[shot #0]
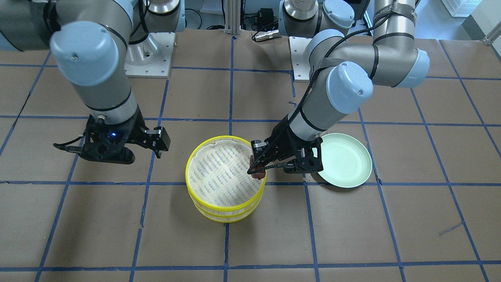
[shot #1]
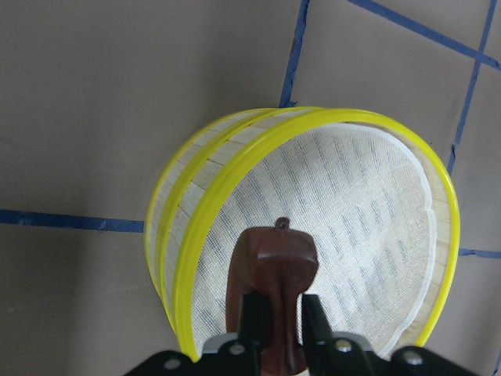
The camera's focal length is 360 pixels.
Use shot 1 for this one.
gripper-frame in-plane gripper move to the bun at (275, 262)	0 centimetres left, then 3 centimetres up
